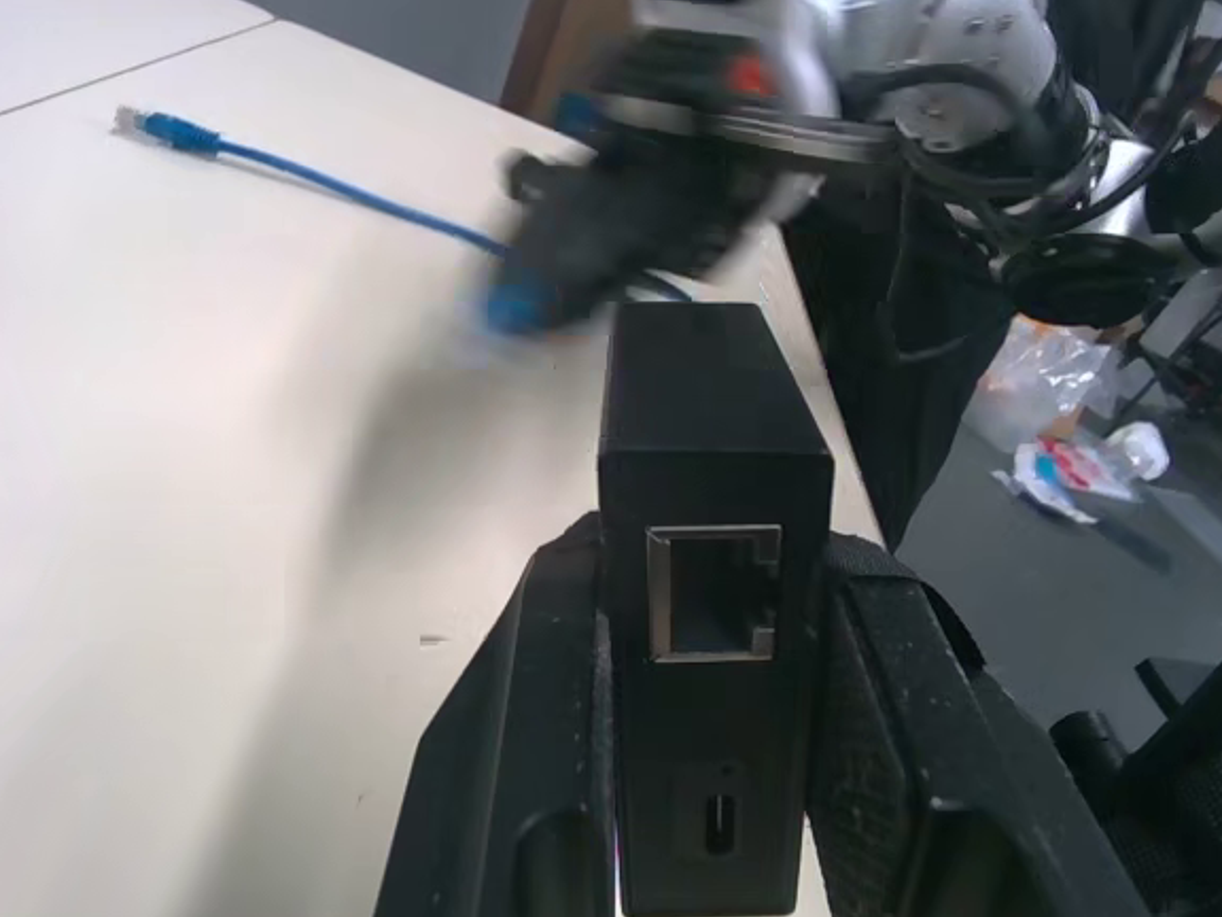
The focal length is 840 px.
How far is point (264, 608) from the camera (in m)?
0.204
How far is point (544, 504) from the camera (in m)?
0.276
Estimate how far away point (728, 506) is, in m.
0.073
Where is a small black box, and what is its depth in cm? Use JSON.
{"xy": [716, 461], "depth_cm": 7.2}
